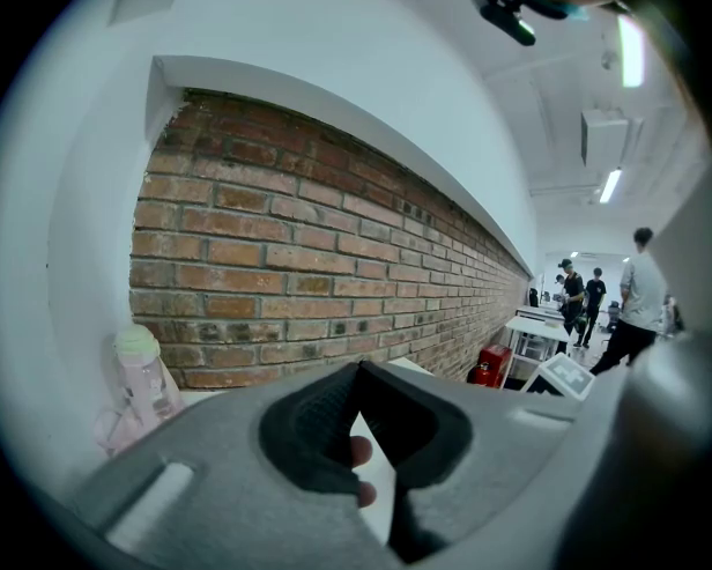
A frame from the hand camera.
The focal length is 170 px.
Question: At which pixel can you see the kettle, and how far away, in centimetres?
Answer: No kettle in view.

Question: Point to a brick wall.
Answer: [314, 253]

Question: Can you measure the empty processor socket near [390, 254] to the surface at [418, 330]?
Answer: Empty processor socket not visible.

